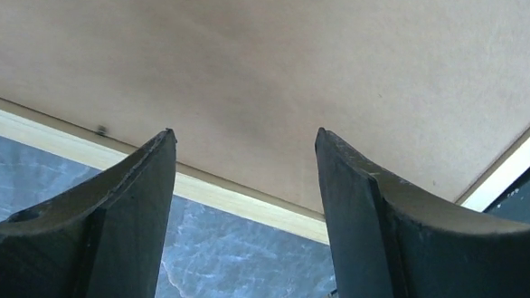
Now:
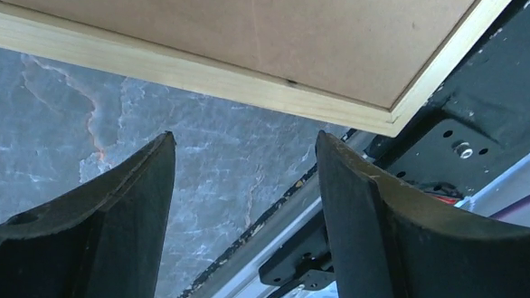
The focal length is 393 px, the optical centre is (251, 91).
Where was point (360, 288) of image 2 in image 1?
on the gripper
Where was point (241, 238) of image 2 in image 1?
out of view
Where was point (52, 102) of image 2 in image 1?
hidden
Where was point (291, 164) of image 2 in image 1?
[319, 282]
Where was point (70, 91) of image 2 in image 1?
hidden
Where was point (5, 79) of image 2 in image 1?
hidden
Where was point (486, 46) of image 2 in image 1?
[504, 202]
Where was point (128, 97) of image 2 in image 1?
[190, 211]
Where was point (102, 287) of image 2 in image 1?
on the gripper
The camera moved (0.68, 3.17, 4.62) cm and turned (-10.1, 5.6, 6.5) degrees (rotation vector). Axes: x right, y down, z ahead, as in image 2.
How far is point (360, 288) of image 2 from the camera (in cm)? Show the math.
In image 1: it moves with the camera, so can't triangulate
Depth ≈ 9.4 cm
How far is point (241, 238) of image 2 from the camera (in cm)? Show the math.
In image 1: out of view, so can't triangulate
Depth ≈ 28.9 cm
